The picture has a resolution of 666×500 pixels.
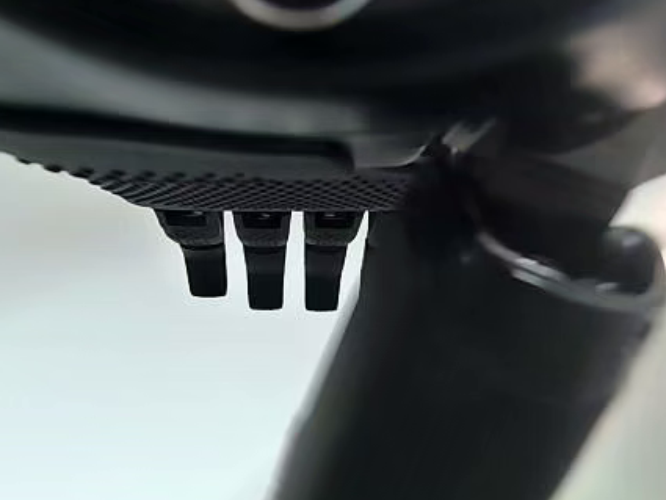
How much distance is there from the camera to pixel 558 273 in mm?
67

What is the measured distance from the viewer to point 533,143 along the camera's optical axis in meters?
0.066

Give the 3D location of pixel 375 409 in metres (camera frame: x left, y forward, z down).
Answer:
(-0.007, 0.074, 0.025)

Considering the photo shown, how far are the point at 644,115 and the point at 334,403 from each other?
0.060 metres

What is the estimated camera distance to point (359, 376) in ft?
0.246

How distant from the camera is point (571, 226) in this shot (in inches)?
2.68

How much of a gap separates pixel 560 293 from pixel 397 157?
0.094ft

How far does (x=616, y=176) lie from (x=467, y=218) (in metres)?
0.026

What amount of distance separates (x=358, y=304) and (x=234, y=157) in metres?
0.033

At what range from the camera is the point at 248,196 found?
8.6 cm

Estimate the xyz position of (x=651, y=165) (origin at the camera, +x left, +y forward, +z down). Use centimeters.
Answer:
(-5.5, 9.0, -1.4)

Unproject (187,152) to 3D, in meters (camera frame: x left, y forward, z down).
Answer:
(0.019, 0.063, -0.013)

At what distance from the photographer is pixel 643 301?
0.211 ft

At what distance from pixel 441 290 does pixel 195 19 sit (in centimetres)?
4.8

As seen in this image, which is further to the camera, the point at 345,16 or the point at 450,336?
the point at 450,336

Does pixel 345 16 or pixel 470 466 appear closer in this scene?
pixel 345 16

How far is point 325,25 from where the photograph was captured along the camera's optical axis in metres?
0.049

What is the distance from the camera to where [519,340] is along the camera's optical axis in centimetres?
7.0

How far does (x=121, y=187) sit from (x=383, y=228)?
4.6cm

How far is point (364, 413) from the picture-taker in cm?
7.4
